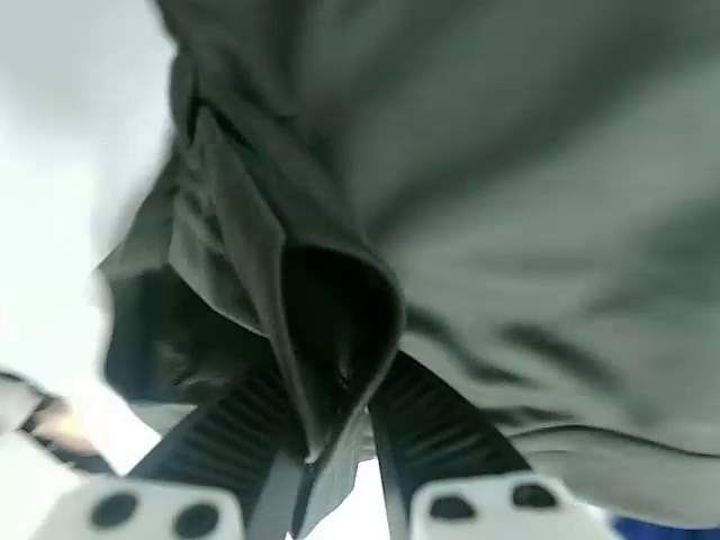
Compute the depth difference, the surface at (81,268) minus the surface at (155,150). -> It's 2.5 cm farther away.
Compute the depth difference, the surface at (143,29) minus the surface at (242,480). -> It's 4.0 cm farther away.
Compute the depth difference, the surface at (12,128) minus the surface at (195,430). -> It's 4.9 cm farther away.
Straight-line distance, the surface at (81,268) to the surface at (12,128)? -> Roughly 4.5 cm.
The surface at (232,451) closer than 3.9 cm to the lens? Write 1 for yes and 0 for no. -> 0
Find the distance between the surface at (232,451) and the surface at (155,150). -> Approximately 8.8 cm.
